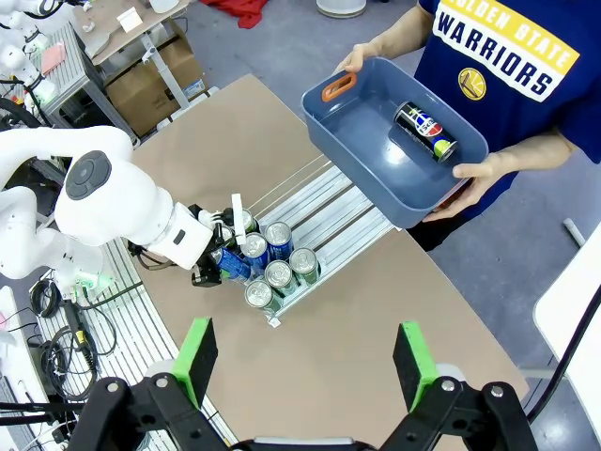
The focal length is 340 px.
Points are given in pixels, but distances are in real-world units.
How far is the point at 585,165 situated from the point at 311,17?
7.512 ft

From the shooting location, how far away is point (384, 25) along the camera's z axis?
7.100 ft

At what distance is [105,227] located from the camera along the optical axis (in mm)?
365

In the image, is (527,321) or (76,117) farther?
(76,117)

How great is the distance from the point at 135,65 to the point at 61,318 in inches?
66.35

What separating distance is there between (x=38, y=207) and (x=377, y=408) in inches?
100.34

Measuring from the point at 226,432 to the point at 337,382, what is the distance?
1.138 ft

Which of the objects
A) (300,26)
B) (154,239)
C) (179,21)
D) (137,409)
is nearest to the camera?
(137,409)

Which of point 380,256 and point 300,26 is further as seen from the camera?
point 300,26

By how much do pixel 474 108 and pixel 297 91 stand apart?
162.2 cm

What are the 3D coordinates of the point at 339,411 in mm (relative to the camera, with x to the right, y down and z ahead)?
(86, 383, 656)

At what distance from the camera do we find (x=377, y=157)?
23.05 inches

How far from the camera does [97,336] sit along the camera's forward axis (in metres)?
0.90

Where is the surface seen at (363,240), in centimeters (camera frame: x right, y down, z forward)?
(14.8, 1.6, 76.9)

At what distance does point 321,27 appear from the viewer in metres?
2.20

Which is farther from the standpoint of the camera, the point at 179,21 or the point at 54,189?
the point at 179,21

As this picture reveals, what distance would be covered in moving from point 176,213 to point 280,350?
41.4 cm

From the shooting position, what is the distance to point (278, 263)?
24.87 inches

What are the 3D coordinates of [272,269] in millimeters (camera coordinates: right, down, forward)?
(-50, 68, 628)

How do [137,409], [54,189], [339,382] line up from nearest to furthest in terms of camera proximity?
[137,409] → [339,382] → [54,189]

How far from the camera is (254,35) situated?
2.25 meters

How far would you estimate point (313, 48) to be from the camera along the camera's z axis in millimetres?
2132

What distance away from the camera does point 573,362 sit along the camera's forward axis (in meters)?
0.61
